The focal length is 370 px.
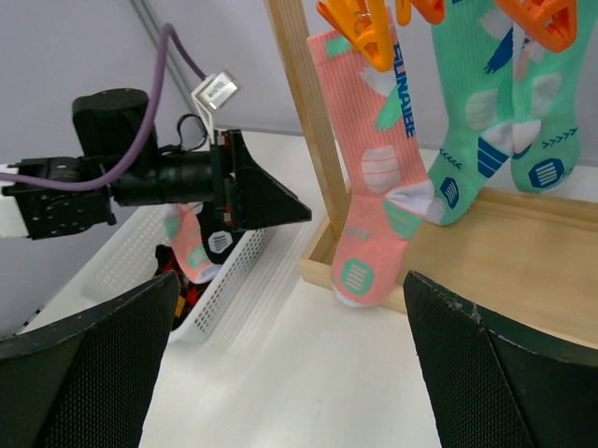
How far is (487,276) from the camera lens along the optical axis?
53.7 cm

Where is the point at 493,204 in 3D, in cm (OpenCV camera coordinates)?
(31.7, -3.6, 59.2)

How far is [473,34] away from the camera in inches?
15.88

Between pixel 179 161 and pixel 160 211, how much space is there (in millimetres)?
395

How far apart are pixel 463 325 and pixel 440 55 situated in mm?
428

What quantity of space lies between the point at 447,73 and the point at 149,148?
0.36 meters

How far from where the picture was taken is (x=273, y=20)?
1.247 feet

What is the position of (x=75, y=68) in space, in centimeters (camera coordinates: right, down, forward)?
(-48.2, -34.2, 77.9)

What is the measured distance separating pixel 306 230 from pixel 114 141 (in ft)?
1.38

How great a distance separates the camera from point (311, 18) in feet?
2.29

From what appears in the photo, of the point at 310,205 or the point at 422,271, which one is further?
the point at 310,205

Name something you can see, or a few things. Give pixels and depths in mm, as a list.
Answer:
- orange peg [369, 33]: 268 mm

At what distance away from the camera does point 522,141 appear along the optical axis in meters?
0.47

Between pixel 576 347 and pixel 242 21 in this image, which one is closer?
pixel 576 347

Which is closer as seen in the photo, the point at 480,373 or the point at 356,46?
the point at 480,373

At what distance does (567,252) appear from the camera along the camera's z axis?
52.8cm

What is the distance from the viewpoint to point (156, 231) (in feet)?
2.37

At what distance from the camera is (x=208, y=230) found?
69.7cm
